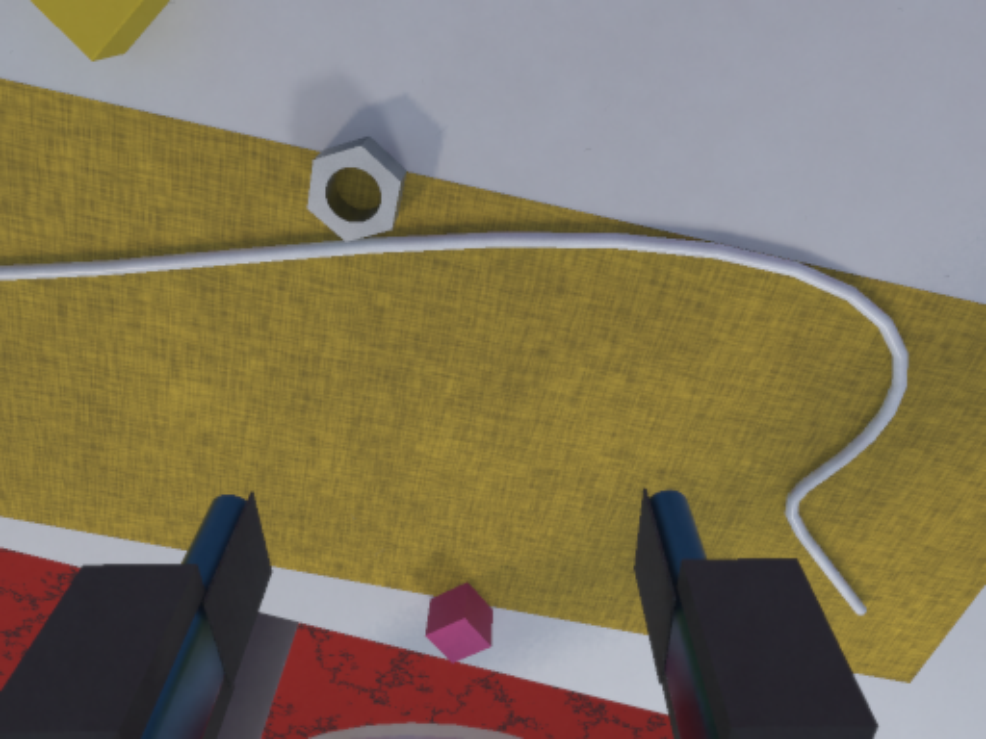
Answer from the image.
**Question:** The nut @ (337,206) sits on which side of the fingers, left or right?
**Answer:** Left

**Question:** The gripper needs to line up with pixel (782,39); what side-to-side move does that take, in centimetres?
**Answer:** Right 10.9 centimetres

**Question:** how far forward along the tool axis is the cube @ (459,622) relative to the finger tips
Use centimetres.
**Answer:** 14.3 centimetres

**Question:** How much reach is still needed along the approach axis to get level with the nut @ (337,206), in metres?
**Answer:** 0.165 metres

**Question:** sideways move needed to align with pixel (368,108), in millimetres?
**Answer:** Left 38 millimetres

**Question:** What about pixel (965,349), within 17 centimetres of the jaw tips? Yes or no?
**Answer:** No

